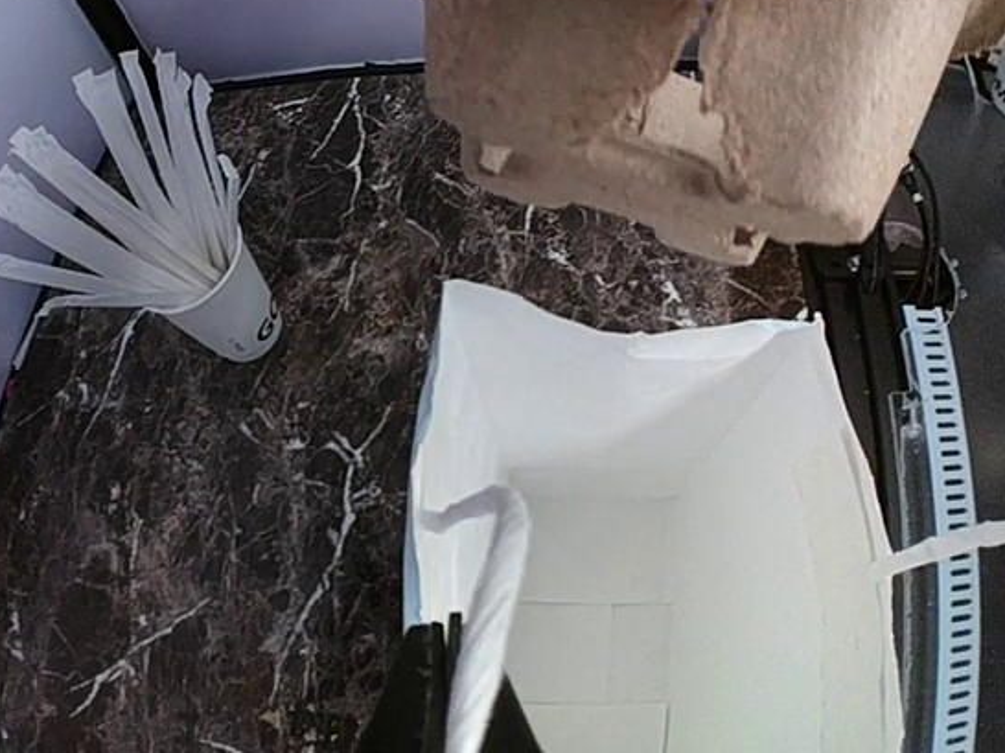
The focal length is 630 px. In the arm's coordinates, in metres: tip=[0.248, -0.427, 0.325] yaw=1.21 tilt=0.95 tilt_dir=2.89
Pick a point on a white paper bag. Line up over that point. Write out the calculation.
White paper bag: pixel (704, 606)
Where the gripper would land: (525, 645)
Error right in the picture ≈ 0.101 m
Error up in the picture ≈ 0.011 m
Picture right, in the arm's axes = (cos(yaw), sin(yaw)) = (cos(1.21), sin(1.21)) = (0.353, 0.936)
Picture up, in the arm's axes = (-sin(yaw), cos(yaw)) = (-0.936, 0.353)
Move = error right × picture right + error up × picture up = 0.101 × (0.353, 0.936) + 0.011 × (-0.936, 0.353) = (0.025, 0.098) m
Goal = tip + move = (0.248, -0.427) + (0.025, 0.098) = (0.273, -0.329) m
Distance to move = √(0.025² + 0.098²) = 0.101 m
Lined up already (within 0.02 m)? 0.101 ≥ 0.02, so no
